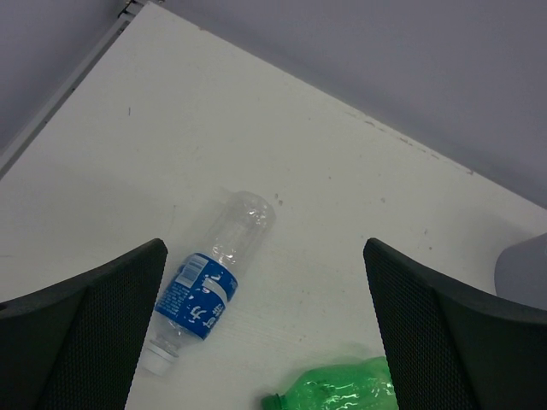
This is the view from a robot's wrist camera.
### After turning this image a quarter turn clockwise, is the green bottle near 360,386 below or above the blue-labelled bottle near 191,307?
below

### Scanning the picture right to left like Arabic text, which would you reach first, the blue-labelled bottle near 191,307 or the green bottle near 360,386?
the green bottle

